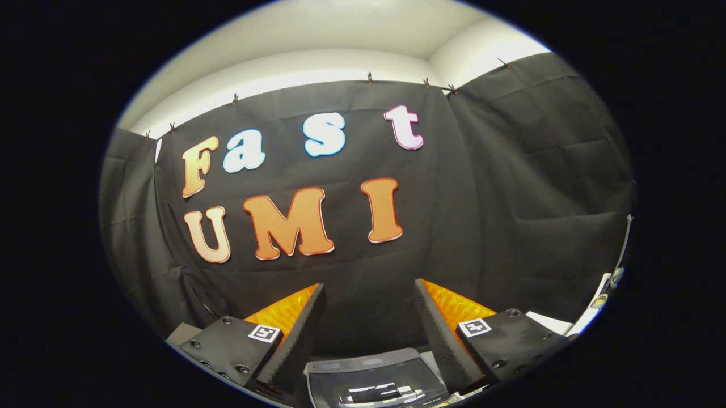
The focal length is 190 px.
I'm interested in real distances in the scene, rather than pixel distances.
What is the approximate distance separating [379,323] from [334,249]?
546 mm

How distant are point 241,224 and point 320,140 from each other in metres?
0.591

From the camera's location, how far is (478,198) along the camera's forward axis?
3.043 ft

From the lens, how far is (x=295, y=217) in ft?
2.541

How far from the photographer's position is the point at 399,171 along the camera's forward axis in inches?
33.69

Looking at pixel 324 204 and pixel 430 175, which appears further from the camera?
pixel 430 175

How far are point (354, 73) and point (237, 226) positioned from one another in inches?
46.75

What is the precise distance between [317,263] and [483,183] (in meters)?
0.998

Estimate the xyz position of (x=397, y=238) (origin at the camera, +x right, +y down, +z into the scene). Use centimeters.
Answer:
(14.0, 14.5, 84.9)

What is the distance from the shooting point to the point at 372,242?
32.68 inches

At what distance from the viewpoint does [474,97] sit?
84.0 cm

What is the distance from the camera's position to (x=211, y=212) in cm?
69.1

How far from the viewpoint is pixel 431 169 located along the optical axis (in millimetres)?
888

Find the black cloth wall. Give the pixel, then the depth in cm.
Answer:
(510, 198), 76.4 cm

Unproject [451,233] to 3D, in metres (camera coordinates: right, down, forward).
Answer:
(0.432, 0.127, 0.885)

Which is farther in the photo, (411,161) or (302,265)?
(411,161)

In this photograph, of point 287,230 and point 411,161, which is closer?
point 287,230

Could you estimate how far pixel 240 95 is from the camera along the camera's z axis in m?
0.692

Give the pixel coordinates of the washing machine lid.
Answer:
[375, 379]
